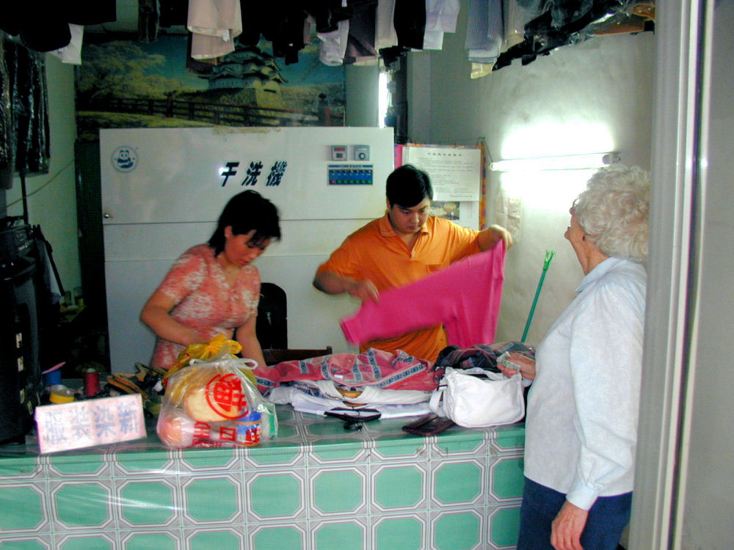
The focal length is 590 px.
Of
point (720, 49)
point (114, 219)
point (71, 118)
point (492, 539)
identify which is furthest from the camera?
point (71, 118)

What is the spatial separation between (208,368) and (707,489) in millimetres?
1298

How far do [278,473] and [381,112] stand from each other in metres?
5.38

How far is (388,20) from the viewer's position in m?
3.15

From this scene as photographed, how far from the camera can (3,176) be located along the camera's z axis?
3.04 meters

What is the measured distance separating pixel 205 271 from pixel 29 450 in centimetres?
96

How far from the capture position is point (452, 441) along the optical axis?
5.96 feet

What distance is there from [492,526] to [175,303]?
4.70ft

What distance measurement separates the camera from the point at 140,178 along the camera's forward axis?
409 centimetres

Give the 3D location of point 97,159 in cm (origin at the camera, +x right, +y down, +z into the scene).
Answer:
(-293, -126, 644)

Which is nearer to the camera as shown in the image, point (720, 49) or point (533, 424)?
point (720, 49)

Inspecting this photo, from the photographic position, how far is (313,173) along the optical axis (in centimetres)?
423

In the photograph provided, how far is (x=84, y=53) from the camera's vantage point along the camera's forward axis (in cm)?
637

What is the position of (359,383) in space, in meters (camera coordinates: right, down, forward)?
(-0.03, 0.37, 2.03)

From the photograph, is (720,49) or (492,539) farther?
(492,539)

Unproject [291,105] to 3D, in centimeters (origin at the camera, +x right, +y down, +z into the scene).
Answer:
(-87, -195, 678)

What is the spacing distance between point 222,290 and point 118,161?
2.12 metres

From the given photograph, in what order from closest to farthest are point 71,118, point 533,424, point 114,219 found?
point 533,424
point 114,219
point 71,118

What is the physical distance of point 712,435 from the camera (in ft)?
3.50

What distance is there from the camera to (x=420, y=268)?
3002mm

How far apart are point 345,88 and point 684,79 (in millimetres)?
6127

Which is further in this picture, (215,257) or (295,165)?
(295,165)

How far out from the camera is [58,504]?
5.54 ft
